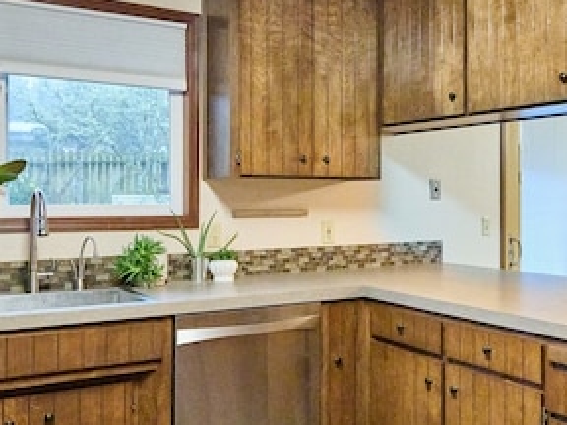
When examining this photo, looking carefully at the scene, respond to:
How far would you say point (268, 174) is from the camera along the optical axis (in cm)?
312

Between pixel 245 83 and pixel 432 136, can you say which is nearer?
pixel 245 83

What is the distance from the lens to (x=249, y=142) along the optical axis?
10.0ft

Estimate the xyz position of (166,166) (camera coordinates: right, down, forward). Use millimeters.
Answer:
(-505, -210, 3274)

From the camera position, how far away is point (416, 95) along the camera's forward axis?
3.11 m

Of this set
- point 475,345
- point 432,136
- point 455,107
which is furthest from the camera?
point 432,136

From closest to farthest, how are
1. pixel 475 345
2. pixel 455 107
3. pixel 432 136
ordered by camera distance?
pixel 475 345 → pixel 455 107 → pixel 432 136

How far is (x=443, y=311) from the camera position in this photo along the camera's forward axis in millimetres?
2465

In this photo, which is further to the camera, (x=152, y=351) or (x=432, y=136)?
(x=432, y=136)

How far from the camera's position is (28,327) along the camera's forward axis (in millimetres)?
2405

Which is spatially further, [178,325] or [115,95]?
[115,95]

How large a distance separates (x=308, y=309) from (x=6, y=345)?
104 centimetres

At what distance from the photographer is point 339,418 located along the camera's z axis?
114 inches

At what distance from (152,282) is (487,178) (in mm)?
1882

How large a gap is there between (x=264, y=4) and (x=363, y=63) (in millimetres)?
553

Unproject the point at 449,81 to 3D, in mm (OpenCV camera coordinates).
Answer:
(704, -554, 2925)

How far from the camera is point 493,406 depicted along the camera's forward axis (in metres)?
2.26

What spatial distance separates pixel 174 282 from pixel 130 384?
62 centimetres

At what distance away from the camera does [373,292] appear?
112 inches

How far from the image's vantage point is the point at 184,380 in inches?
104

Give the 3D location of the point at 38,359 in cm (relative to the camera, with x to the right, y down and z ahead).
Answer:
(-76, 46, 242)

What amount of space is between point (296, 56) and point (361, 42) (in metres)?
0.36

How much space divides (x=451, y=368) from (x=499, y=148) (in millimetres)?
1750
